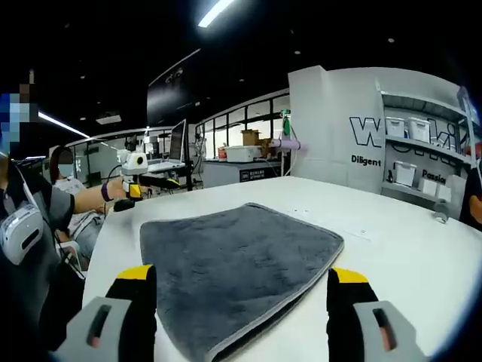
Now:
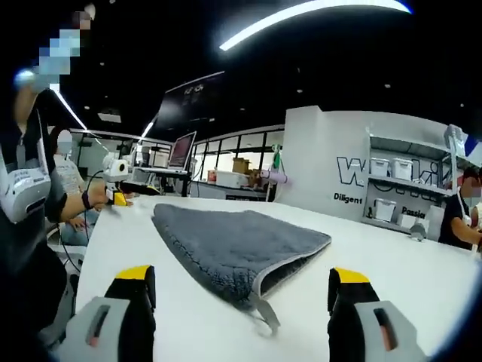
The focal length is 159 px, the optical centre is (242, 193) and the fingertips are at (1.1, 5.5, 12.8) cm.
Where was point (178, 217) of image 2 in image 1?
[163, 239]
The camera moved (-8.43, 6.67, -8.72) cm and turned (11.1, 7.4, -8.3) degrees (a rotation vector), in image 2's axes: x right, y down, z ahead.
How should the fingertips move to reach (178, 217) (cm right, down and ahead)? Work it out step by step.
Match in image 1: (163, 239)
Lens distortion: too large to triangulate
Estimated depth ≈ 31.4 cm
Right of the camera ≈ -13.5 cm
Down from the camera ≈ 5.0 cm
Offset = (right, down, depth) - fingertips = (-13.5, 5.0, 31.4) - (1.1, 5.5, 12.8) = (-14.6, -0.5, 18.6) cm
Between the fingers? no
